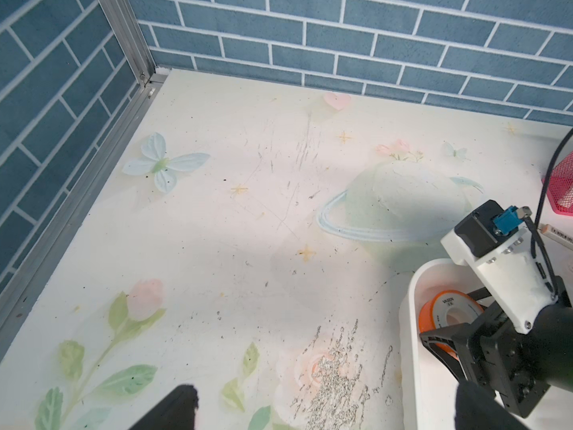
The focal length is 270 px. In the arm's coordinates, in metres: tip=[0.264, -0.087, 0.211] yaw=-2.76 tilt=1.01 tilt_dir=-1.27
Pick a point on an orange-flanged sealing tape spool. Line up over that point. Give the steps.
Orange-flanged sealing tape spool: pixel (450, 309)
Where the gripper would land: (298, 396)
Offset right in the picture: about 0.158 m
Offset up in the picture: about 0.075 m
Picture right, in the arm's axes = (cos(yaw), sin(yaw)) = (cos(-2.76), sin(-2.76)) = (-0.928, -0.372)
Picture up, in the arm's axes = (-sin(yaw), cos(yaw)) = (0.372, -0.928)
Move = offset right * picture right + offset up * picture up = 0.158 * (-0.928, -0.372) + 0.075 * (0.372, -0.928) = (-0.119, -0.128) m
Target = tip + move = (0.264, -0.087) + (-0.119, -0.128) = (0.145, -0.215) m
Distance to move = sqrt((-0.119)^2 + (-0.128)^2) = 0.175 m
Lined up to begin with (within 0.02 m)? 0.175 >= 0.02, so no
